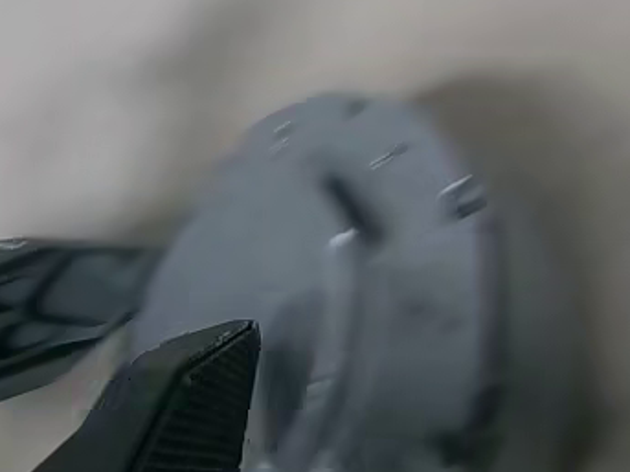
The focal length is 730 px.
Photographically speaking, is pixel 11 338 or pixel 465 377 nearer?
pixel 465 377

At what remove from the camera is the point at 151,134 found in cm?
23.1

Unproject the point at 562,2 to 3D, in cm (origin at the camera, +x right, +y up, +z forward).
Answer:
(4.7, 4.4, 13.3)

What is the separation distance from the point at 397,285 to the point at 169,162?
134mm

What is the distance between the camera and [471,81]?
14.3 centimetres

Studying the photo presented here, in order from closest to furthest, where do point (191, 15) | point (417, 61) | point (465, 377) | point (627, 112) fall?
point (465, 377)
point (627, 112)
point (417, 61)
point (191, 15)

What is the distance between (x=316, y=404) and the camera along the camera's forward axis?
100mm

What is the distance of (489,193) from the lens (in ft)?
0.299

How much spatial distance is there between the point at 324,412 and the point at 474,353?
0.023 m

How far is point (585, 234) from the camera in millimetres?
114

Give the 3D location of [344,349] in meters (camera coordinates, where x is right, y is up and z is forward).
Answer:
(0.004, -0.016, 0.099)

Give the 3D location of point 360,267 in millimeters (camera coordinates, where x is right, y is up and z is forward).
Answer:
(7, -4, 103)

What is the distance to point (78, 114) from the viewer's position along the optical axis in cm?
27.0

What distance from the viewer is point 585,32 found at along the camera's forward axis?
0.127 m

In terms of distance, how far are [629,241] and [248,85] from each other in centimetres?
12.2

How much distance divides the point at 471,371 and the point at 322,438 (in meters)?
0.023

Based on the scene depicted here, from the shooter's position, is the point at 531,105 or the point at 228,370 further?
the point at 531,105

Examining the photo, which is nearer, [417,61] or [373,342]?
[373,342]

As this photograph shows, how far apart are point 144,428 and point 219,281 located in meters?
0.062

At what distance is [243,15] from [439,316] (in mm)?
146

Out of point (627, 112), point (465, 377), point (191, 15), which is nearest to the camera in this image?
point (465, 377)

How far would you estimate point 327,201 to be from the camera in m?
0.114

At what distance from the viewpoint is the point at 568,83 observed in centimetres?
12.6
